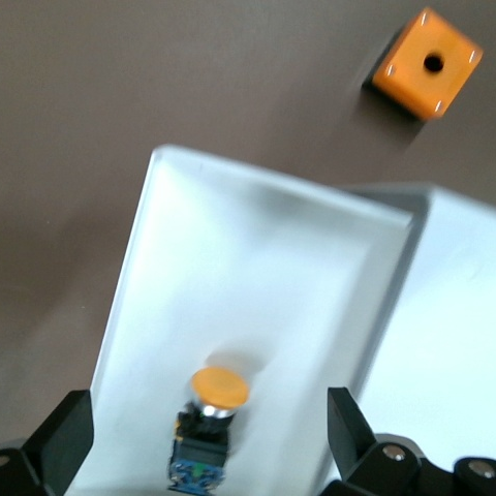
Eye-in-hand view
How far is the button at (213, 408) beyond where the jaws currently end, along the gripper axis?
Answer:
About 8.2 cm, forward only.
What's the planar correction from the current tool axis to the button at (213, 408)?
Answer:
Go 0.3 cm left and 5.0 cm down.
